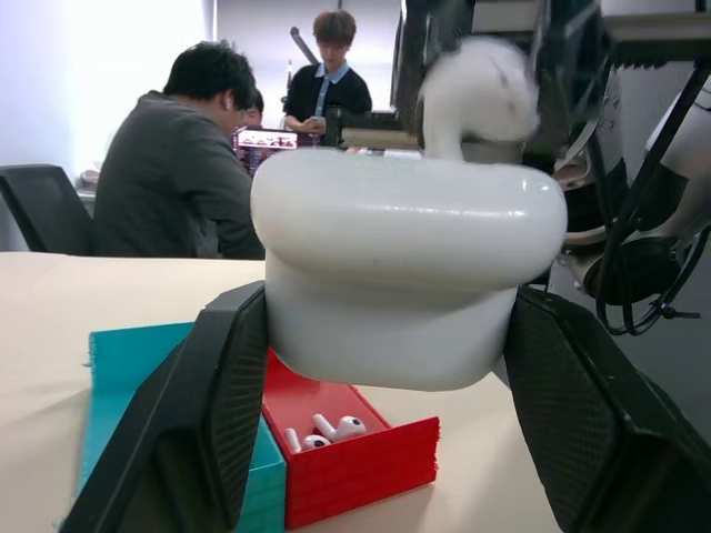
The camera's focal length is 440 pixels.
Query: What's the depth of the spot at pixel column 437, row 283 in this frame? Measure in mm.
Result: The spot at pixel column 437, row 283 lies at roughly 75 millimetres from the camera.
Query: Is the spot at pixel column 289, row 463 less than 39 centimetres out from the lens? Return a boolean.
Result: True
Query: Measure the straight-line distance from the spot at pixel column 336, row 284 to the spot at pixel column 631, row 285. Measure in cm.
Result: distance from the spot at pixel column 336, row 284 to the spot at pixel column 631, row 285 is roughly 28.3 centimetres
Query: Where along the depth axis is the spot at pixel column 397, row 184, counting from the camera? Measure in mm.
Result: The depth of the spot at pixel column 397, row 184 is 73 millimetres.
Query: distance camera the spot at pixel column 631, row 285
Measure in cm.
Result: Relative to the camera, the spot at pixel column 631, row 285 sits at a depth of 29.0 centimetres.
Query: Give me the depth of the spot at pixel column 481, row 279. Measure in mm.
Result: Looking through the camera, the spot at pixel column 481, row 279 is about 74 millimetres away.
